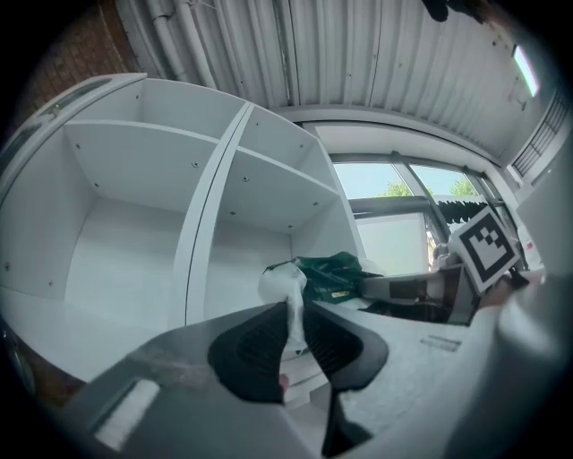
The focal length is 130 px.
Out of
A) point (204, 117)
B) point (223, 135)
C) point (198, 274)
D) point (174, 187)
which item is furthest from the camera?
point (204, 117)

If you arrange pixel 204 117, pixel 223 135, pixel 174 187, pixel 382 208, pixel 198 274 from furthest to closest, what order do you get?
pixel 382 208 > pixel 204 117 > pixel 174 187 > pixel 223 135 > pixel 198 274

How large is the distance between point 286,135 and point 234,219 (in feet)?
1.168

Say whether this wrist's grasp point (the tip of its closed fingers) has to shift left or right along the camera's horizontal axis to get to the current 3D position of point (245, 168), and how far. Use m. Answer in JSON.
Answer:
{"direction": "left", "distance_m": 0.089}

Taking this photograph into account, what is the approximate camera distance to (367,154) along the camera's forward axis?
3.999ft

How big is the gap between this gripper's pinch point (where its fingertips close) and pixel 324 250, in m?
0.237

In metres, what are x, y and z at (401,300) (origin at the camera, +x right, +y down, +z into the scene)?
(0.121, 0.075, 0.112)

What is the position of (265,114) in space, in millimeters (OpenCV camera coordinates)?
(-80, -390, 364)

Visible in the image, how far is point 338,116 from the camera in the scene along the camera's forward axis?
0.967 meters

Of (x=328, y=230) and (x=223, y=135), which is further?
(x=328, y=230)

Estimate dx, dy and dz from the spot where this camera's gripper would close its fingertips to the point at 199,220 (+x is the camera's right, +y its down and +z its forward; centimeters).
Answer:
(-10.0, -6.4, 1.2)

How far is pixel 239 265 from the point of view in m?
0.348

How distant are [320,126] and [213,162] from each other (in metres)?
1.217

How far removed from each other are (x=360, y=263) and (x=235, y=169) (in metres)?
0.256

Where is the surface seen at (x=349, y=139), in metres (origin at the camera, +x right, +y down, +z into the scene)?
(0.574, -0.879, 1.083)

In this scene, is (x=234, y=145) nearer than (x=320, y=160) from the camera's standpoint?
Yes

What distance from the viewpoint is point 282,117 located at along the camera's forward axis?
0.391 meters

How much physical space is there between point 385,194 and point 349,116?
801 millimetres

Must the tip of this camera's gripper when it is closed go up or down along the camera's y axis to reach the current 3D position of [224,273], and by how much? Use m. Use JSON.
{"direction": "down", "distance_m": 0.056}

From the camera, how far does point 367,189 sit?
3.598ft

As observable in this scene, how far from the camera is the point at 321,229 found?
1.162ft

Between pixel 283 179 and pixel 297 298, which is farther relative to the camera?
pixel 283 179

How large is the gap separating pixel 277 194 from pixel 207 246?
213 mm

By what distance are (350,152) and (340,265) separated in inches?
58.23

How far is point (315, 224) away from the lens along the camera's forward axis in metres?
0.379

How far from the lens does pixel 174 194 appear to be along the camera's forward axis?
0.256 meters

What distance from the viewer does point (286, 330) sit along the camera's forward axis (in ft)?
0.328
